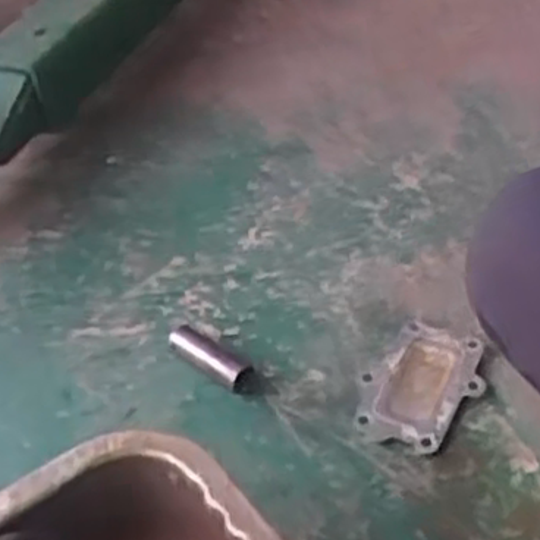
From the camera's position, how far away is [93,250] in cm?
99.5

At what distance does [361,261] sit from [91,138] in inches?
14.00

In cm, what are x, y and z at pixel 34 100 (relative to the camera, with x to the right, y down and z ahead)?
(-24.8, -17.8, 103.9)

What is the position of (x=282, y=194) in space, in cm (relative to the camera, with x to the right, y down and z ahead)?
(1.3, -7.9, 103.6)

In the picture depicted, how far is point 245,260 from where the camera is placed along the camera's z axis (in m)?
0.961

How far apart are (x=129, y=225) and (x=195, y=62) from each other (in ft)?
0.991

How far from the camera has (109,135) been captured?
1.117 m

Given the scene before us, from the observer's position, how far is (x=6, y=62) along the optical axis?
3.389ft

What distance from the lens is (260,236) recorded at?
3.224 ft

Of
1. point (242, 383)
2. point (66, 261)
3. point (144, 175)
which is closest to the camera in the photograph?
point (242, 383)

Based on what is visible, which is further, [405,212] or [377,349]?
[405,212]

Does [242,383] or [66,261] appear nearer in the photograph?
[242,383]

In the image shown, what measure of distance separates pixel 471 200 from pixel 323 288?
0.187m

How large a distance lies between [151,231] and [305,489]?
1.133ft

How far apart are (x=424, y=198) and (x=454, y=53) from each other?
1.046 ft

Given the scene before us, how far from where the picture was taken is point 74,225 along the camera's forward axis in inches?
40.57

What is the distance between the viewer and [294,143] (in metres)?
1.082

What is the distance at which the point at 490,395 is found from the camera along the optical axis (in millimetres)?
819

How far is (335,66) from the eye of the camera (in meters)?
1.240

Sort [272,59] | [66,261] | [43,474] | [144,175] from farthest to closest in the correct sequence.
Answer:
[272,59] > [144,175] > [66,261] > [43,474]

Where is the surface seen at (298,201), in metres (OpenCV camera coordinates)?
(0.030, -0.071, 1.028)

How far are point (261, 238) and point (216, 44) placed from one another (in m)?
0.387

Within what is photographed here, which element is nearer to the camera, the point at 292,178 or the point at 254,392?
the point at 254,392
